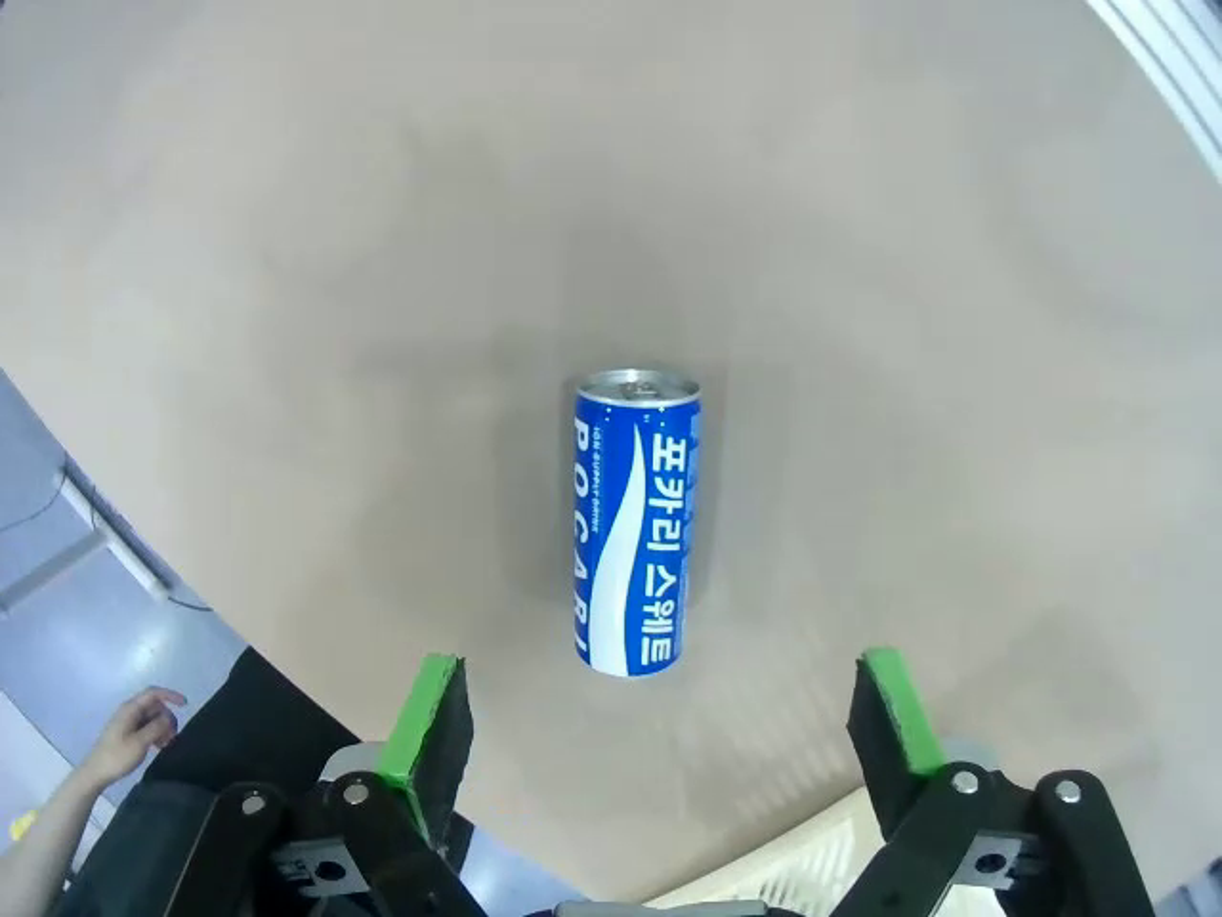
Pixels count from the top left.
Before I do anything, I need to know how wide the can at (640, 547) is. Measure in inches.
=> About 2.0 inches.
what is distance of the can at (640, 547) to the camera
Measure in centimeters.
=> About 27.8 centimeters.
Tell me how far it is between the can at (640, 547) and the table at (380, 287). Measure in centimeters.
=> About 17.3 centimeters.
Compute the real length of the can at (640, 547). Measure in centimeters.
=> About 13.7 centimeters.
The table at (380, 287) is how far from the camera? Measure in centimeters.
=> About 31.1 centimeters.
